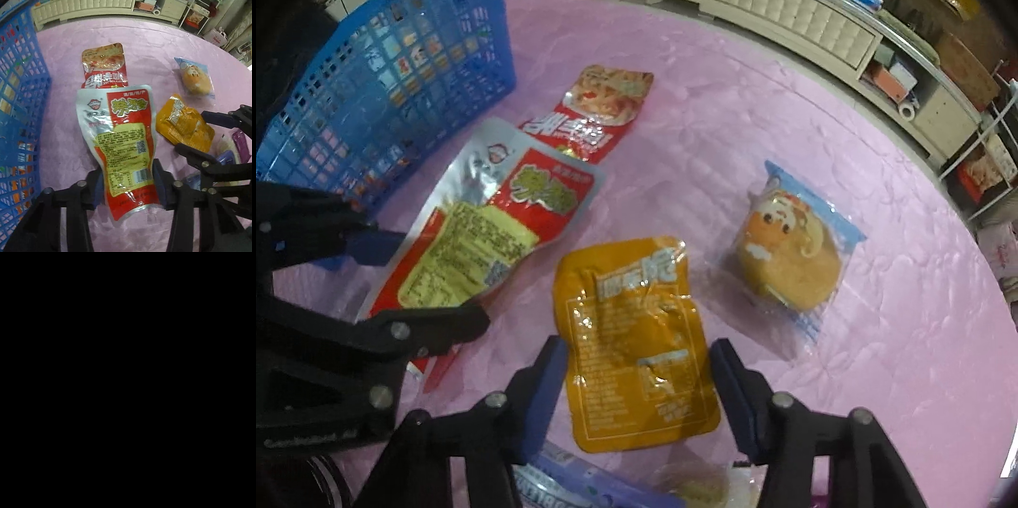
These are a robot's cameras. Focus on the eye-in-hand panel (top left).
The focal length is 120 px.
**Check whether the distance from the camera to the red noodle-print pouch seen at (104, 64) exceeds 6.2 cm. True or false?**
True

**Less than 10 cm from the camera: is that where the spot at pixel (221, 78) is? True or false?**
False

**What's the camera's distance to the spot at pixel (184, 70)? Measure in cm. Answer in a sentence.**
From where the picture was taken, the spot at pixel (184, 70) is about 14.3 cm away.

**The spot at pixel (208, 115) closer than the spot at pixel (128, 127)? True or false?**
False

